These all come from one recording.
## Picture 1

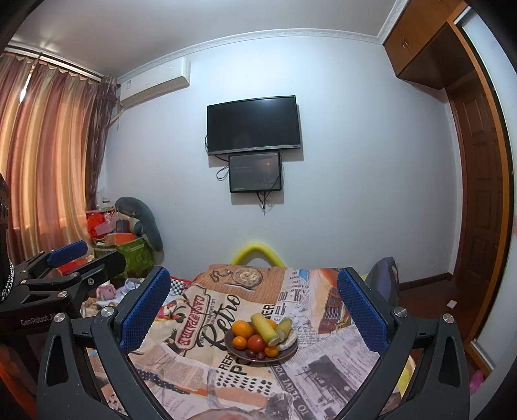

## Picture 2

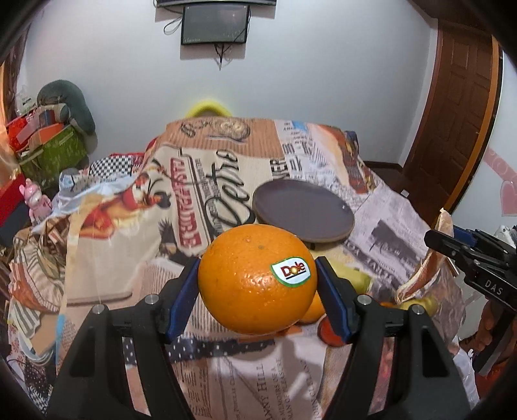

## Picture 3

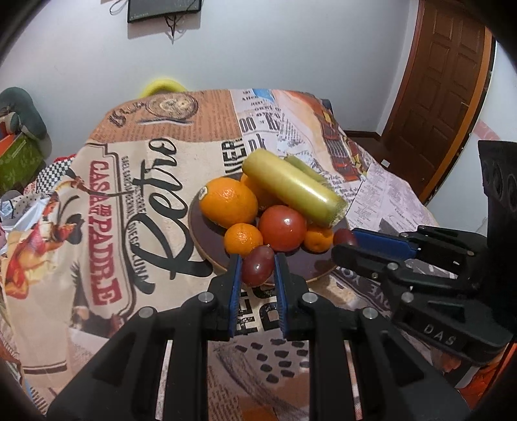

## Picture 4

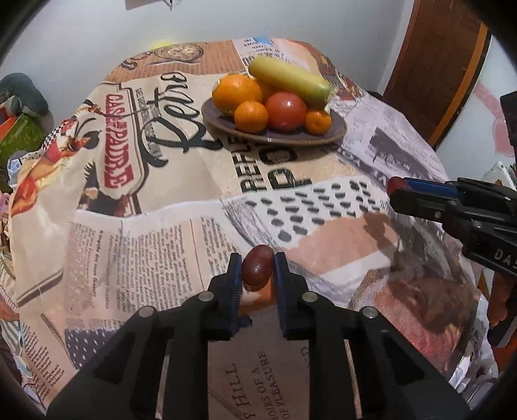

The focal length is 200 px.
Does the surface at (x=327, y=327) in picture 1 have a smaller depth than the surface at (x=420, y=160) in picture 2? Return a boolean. true
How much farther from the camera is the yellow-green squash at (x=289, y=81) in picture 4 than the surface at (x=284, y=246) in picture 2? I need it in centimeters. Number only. 9.5
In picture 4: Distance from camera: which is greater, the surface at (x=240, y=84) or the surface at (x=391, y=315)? surface at (x=240, y=84)
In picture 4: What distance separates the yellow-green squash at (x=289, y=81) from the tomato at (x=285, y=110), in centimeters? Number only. 3.9
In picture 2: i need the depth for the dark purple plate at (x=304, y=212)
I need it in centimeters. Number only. 36.5
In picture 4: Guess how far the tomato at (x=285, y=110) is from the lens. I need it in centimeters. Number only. 19.9
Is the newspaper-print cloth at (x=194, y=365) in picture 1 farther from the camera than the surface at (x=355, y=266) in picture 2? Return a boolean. true
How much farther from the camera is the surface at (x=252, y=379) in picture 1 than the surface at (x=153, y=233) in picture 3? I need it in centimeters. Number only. 12.1
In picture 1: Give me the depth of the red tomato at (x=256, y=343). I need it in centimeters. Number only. 40.9
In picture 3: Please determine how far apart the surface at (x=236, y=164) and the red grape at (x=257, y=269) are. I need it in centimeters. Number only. 24.2
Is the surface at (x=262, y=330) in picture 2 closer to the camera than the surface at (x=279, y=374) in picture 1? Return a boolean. true
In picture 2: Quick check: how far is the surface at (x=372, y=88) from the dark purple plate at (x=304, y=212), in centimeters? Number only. 161.4
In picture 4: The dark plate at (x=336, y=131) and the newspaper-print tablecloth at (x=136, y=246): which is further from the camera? dark plate
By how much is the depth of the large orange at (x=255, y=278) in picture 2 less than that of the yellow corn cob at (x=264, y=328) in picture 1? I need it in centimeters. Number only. 34.3
